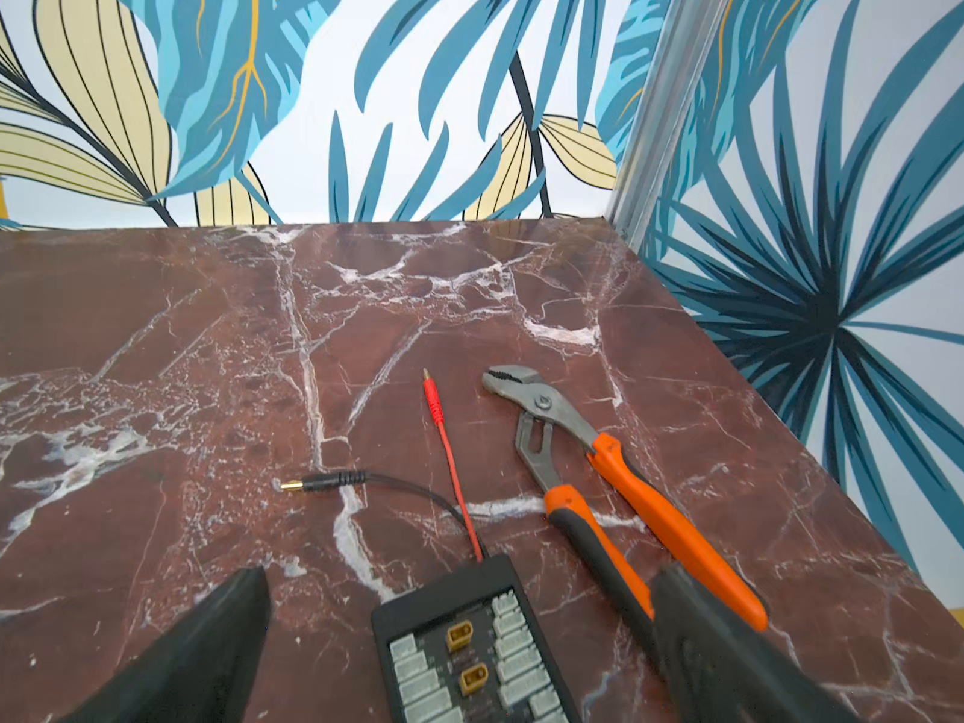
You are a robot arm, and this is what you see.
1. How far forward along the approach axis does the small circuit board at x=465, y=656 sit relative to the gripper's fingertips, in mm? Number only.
37
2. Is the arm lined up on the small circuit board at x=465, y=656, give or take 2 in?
no
